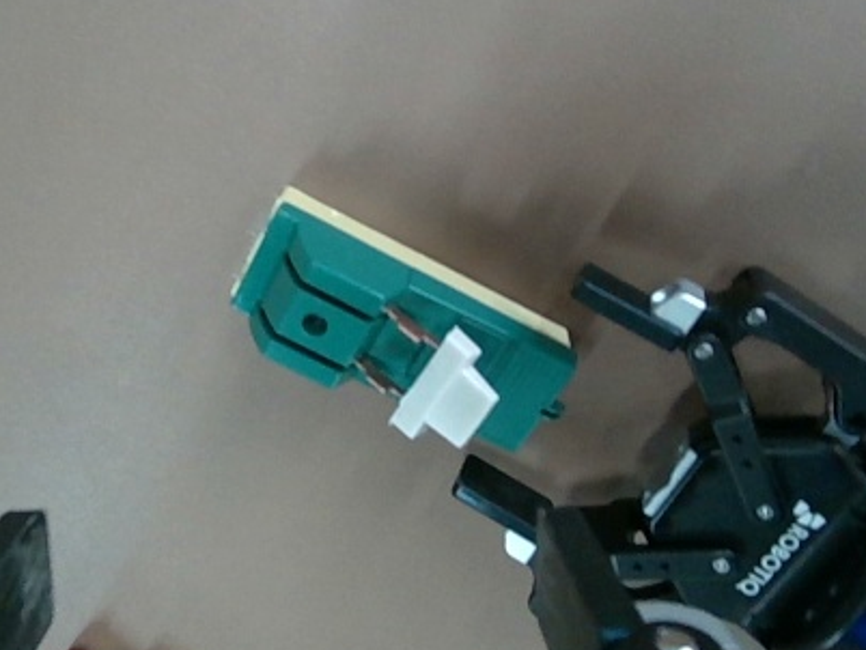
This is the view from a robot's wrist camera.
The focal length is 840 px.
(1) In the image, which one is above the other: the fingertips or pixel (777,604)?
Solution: The fingertips appear above pixel (777,604) in the image.
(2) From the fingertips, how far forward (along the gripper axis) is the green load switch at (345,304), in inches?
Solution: To be level with the green load switch at (345,304), the gripper must still advance 4.4 in.
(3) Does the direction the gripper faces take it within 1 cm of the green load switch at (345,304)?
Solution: nope
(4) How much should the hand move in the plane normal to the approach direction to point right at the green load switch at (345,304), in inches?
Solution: To center the green load switch at (345,304) on the tool axis, the gripper moves 0.4 in to the right and 0.9 in up.
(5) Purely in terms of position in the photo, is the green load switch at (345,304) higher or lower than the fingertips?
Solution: The green load switch at (345,304) is higher in the photo.
